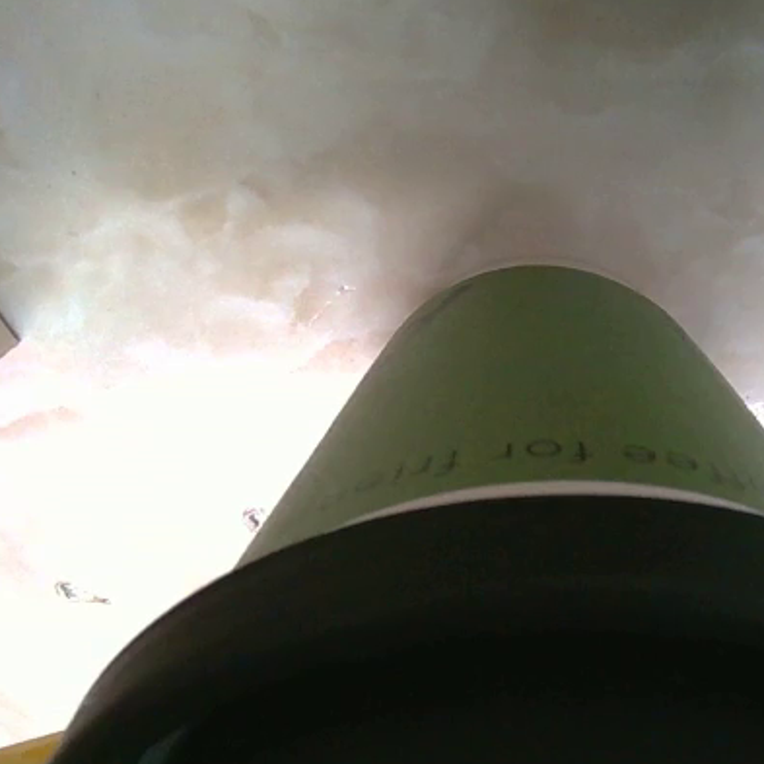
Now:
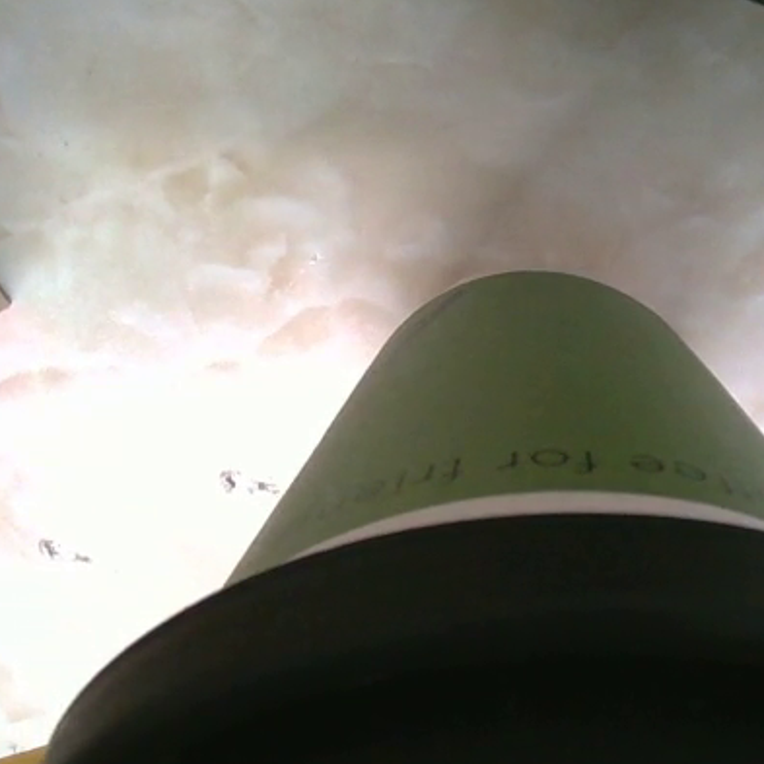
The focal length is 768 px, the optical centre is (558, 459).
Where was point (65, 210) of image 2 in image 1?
[74, 243]
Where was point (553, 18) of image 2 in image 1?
[598, 27]
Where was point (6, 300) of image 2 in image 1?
[15, 338]
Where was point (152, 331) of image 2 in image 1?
[169, 367]
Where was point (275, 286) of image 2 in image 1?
[298, 319]
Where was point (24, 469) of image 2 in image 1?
[38, 510]
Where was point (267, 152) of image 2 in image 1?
[289, 178]
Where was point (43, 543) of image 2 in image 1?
[60, 585]
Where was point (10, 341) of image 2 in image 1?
[20, 380]
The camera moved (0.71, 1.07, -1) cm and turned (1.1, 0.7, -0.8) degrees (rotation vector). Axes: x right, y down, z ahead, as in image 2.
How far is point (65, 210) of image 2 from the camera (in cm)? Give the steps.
Match in image 1: (74, 243)
Lens distortion: too large to triangulate
Depth by eye ≈ 14.9 cm
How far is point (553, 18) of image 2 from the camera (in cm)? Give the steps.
Match in image 1: (598, 27)
Lens distortion: small
With the camera's turn undone = (598, 27) rotated by (-1.1, -0.7, 0.8) degrees = (594, 47)
Shift in x = 594 - 553 = 41 px
Pixels from centre = 594 - 558 = 36 px
Depth = (focal length × move right - pixels from centre × move ahead) / shift = (768 × 0.71 - 36 × (-1)) / 41 = (545.28 - (-36)) / 41 = 581.28 / 41 = 14.2 cm
